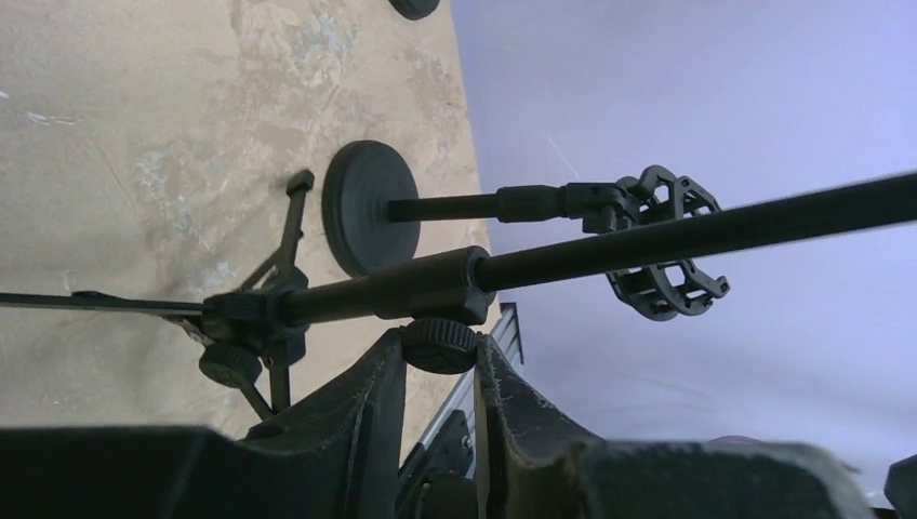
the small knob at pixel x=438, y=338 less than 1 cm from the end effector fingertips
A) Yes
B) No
B) No
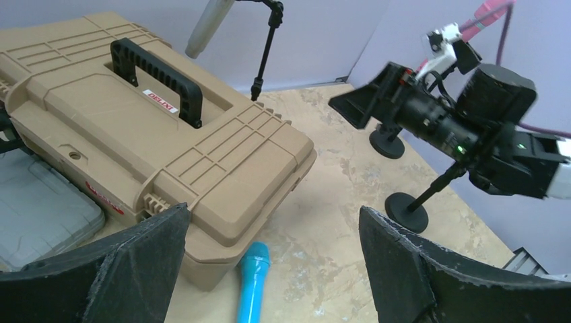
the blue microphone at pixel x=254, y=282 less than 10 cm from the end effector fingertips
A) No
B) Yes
A) No
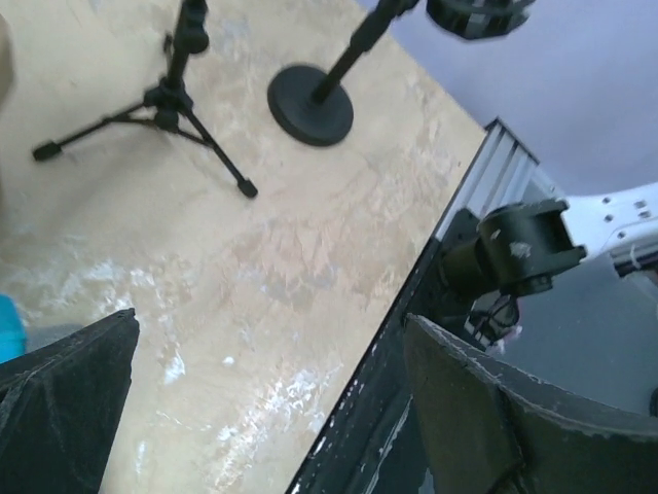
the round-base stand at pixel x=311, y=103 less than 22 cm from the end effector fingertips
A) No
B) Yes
A) No
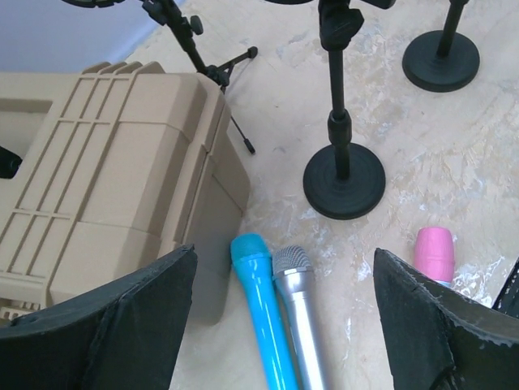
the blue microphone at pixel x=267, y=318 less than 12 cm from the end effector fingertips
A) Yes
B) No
B) No
